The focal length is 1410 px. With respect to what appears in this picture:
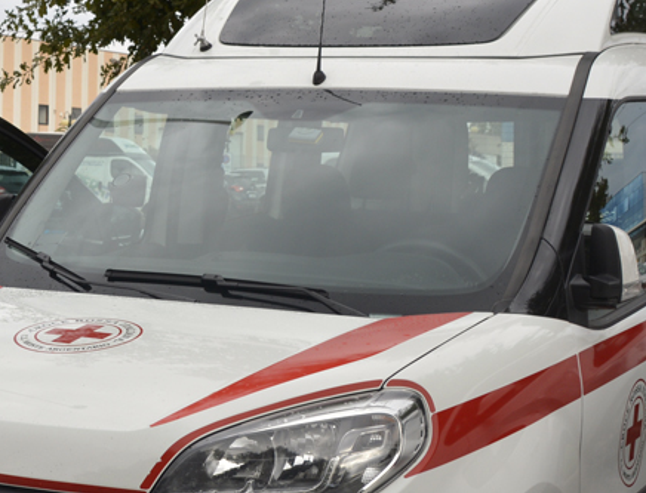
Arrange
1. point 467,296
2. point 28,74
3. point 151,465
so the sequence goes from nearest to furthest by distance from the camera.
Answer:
1. point 151,465
2. point 467,296
3. point 28,74

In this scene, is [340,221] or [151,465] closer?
[151,465]

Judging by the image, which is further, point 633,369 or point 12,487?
point 633,369

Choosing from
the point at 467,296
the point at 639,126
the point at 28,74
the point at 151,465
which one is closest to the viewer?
the point at 151,465

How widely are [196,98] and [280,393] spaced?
1.60 m

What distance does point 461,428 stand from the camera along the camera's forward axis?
3063 millimetres

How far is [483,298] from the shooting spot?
3.52 m

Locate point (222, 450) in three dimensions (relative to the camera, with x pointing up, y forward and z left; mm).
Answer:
(-417, 2858, 204)

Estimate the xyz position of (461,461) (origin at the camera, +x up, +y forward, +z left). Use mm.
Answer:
(-462, 3040, -298)

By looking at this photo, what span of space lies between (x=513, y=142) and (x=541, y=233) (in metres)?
0.34

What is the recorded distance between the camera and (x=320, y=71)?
4232 mm

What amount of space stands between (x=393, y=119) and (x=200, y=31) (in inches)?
36.3

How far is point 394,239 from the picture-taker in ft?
12.4

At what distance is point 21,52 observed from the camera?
59.1 metres

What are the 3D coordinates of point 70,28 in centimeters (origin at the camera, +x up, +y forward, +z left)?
(136, 888, 158)

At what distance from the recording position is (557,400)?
347 centimetres

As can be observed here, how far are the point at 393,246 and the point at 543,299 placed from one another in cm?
43

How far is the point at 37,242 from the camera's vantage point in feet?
13.5

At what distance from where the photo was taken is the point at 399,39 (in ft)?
14.1

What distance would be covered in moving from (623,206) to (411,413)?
145 centimetres

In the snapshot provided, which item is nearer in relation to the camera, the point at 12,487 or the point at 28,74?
the point at 12,487

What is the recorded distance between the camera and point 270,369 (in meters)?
3.06

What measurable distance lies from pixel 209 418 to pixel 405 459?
1.36 feet
